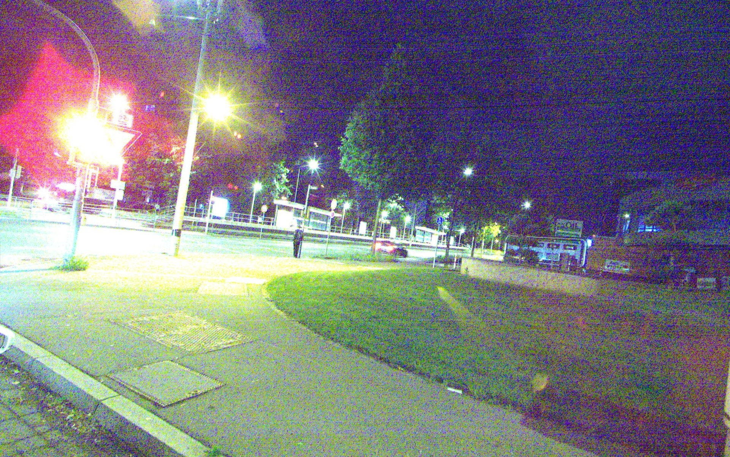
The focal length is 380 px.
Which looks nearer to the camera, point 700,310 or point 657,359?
point 657,359

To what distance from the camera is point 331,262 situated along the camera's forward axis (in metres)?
18.4

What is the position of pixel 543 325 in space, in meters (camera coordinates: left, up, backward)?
(-2.58, -1.22, -5.49)

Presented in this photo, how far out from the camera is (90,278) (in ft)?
24.7

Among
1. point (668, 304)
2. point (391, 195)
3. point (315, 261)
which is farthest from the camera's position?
point (391, 195)

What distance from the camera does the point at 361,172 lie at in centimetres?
2575

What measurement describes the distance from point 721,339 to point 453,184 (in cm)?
2962

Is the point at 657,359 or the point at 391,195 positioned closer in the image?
the point at 657,359

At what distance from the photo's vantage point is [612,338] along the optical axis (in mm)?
5177

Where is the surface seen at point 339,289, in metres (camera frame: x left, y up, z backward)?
(0.56, -1.01, -7.86)

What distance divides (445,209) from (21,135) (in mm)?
46485

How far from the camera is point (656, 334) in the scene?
17.8 feet

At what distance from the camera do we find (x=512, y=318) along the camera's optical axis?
578 cm

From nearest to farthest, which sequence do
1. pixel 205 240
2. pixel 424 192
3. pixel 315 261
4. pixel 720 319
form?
1. pixel 720 319
2. pixel 315 261
3. pixel 205 240
4. pixel 424 192

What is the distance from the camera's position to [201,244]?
20.5 metres

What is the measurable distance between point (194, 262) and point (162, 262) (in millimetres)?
958

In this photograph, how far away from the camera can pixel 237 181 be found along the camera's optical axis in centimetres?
6351

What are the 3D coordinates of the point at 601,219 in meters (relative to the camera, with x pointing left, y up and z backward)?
(-36.16, 2.91, -57.87)

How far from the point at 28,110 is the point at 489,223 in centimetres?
5315

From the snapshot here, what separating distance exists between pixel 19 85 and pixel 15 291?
21812 mm

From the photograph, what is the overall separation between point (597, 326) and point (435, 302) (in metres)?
2.41

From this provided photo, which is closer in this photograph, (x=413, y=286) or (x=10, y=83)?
(x=413, y=286)

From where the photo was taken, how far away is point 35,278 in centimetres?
703
